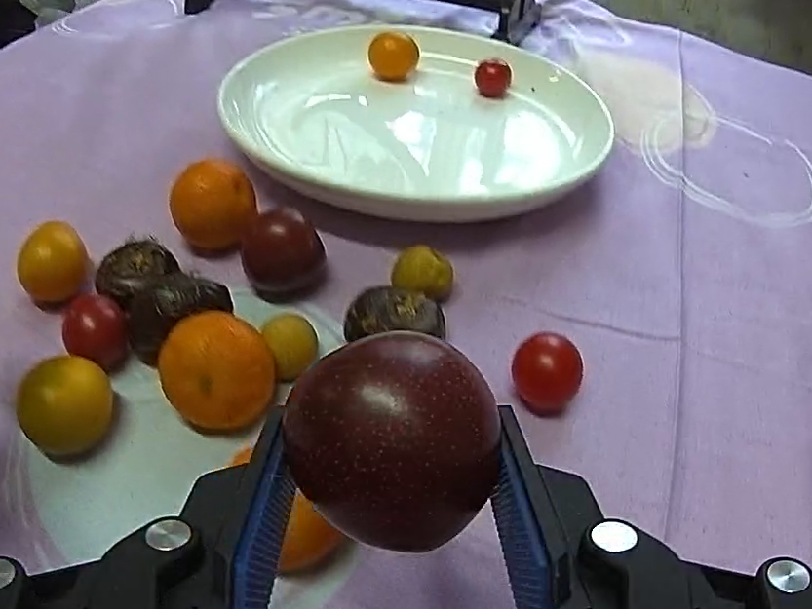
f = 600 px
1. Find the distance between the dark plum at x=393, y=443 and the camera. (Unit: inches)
3.7 in
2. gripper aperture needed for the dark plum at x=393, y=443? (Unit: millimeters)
39 mm
